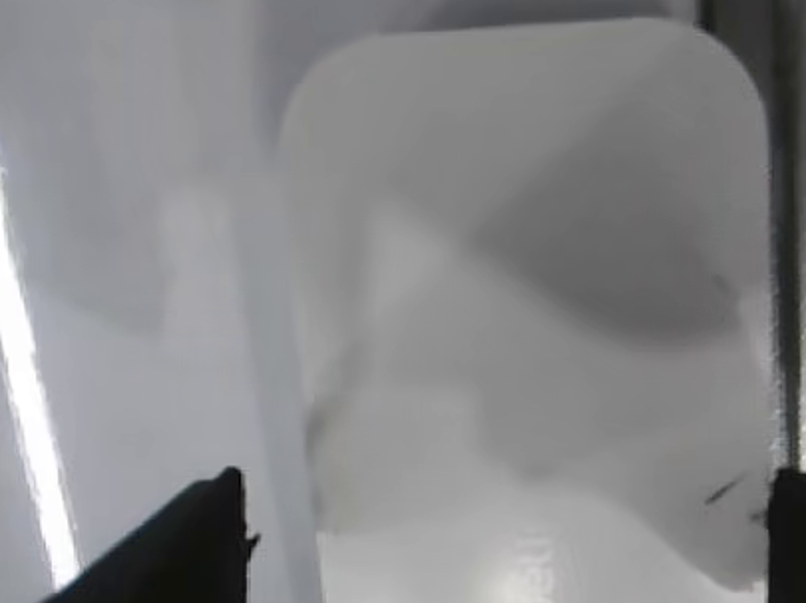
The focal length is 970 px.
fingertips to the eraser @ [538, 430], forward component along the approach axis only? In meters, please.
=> Approx. 0.014 m
